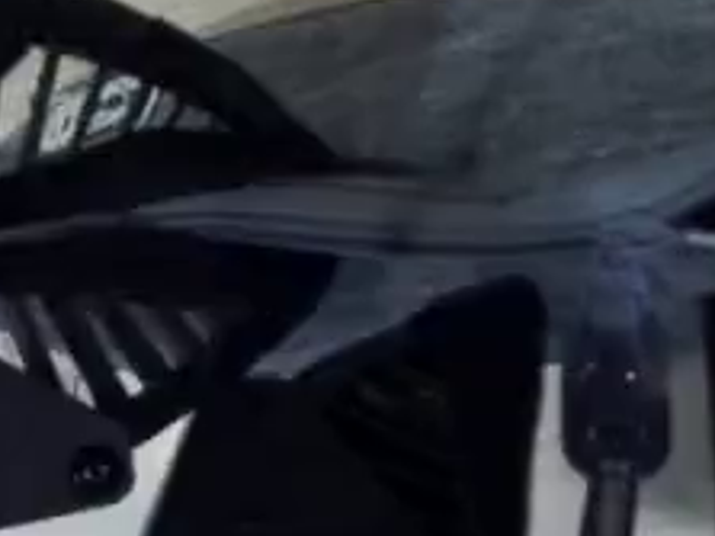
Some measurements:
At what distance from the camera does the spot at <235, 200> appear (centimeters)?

20.9 cm

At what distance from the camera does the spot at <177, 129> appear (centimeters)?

20.9 cm

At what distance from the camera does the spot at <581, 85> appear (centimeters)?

21.6 cm

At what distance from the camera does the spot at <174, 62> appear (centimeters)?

20.2 cm

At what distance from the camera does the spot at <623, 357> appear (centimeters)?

19.8 cm

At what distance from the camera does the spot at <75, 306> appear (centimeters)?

19.7 cm

